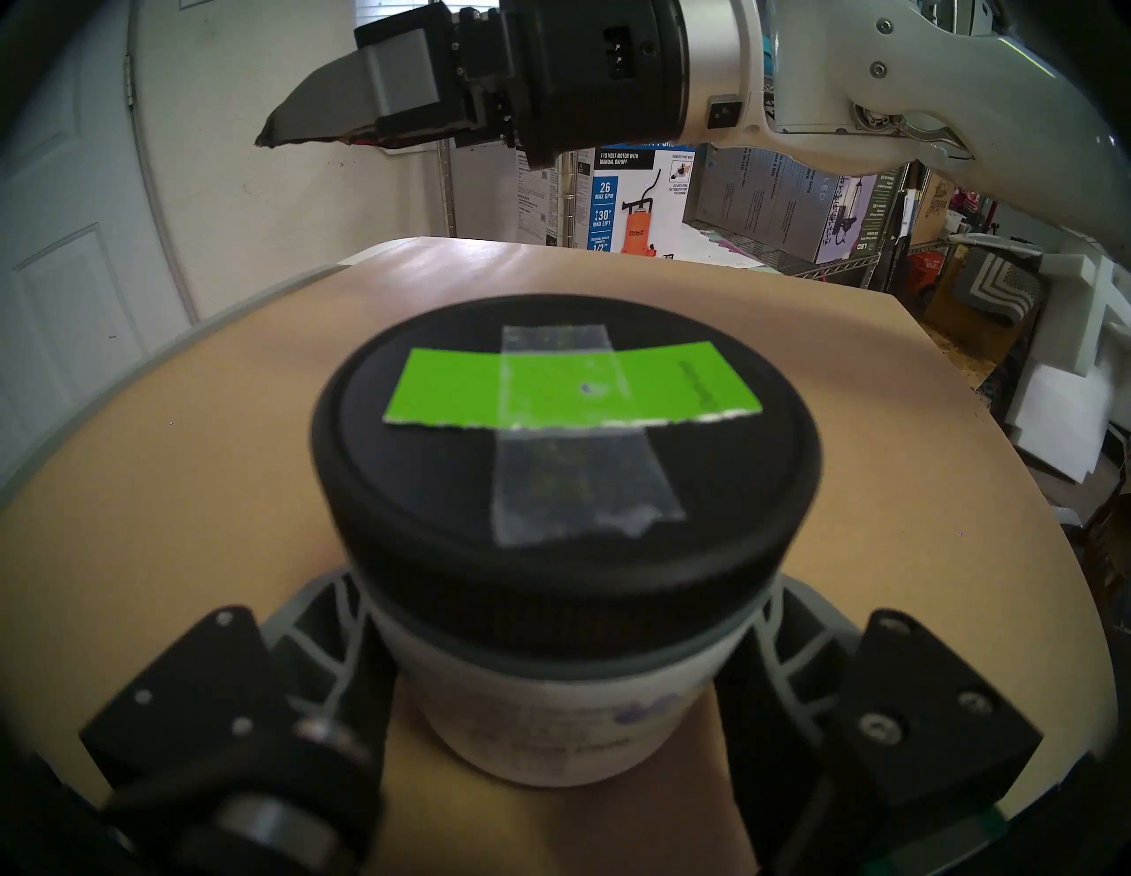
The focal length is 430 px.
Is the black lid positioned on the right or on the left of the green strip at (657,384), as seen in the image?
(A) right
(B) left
(B)

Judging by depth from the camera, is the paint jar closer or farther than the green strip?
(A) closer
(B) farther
(A)

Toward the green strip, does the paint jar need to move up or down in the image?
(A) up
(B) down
(A)

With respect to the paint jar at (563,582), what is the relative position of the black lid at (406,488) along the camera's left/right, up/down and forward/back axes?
Left 0.7 inches; up 0.3 inches; forward 0.3 inches.

